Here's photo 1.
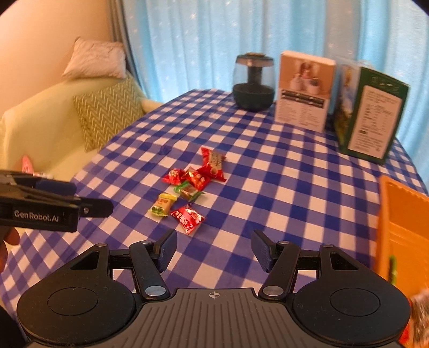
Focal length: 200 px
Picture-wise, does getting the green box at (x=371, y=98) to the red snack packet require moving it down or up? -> down
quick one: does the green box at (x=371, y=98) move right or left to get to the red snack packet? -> left
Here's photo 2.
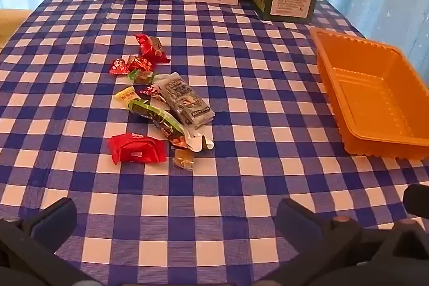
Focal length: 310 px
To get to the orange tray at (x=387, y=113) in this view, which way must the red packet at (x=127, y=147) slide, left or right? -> right
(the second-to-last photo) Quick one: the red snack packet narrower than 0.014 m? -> no
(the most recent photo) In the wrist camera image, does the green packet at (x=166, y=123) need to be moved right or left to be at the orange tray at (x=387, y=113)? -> right
